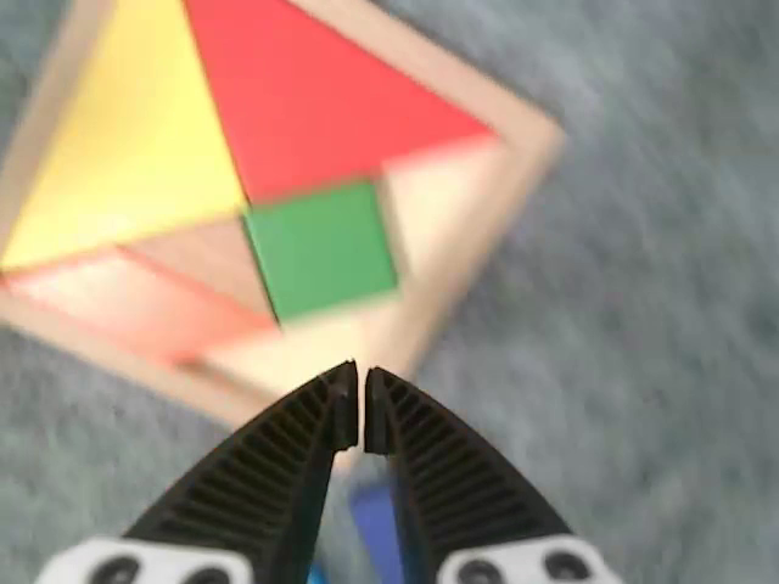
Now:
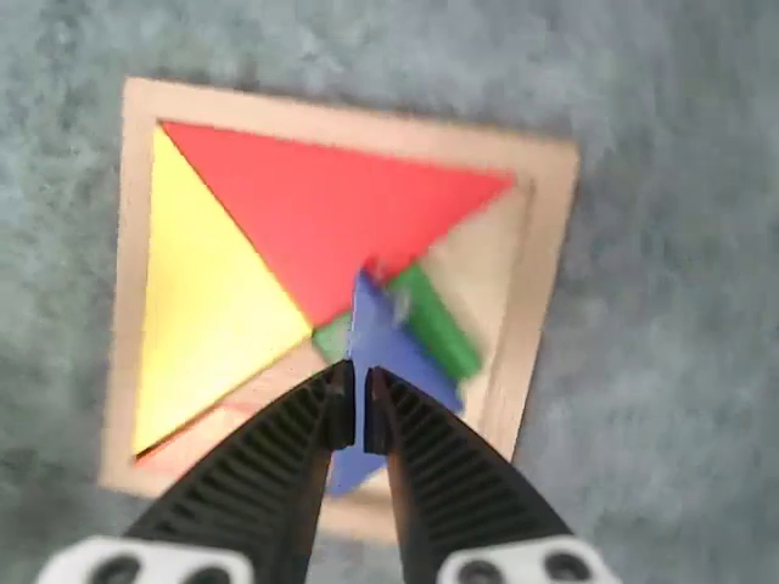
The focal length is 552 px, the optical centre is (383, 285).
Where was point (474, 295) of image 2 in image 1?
[416, 233]
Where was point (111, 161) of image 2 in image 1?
out of view
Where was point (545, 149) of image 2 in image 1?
[533, 117]
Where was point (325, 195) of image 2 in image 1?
[310, 76]
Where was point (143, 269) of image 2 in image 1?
[78, 78]
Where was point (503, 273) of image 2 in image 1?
[450, 221]
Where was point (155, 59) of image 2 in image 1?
out of view
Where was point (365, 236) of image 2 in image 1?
[335, 134]
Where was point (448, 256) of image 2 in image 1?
[406, 186]
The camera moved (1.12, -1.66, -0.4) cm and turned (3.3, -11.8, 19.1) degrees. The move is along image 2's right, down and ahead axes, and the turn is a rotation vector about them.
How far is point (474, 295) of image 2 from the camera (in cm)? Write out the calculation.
In image 1: (416, 233)
Lens distortion: small
Corrected for the turn = (416, 233) rotated by (-3.3, 11.8, -19.1) degrees = (516, 236)
Parallax in y = 236 − 295 = -59 px
Pixels from centre = 236 − 285 = -49 px
Depth = (focal length × move down − pixels from centre × move ahead) / parallax = (552 × (-1.66) − (-49) × (-0.4)) / (-59) = (-916.32 − 19.6) / (-59) = -935.92 / (-59) = 15.9 cm
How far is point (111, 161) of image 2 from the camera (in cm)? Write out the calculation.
In image 1: out of view, so can't triangulate
Depth ≈ 16.6 cm
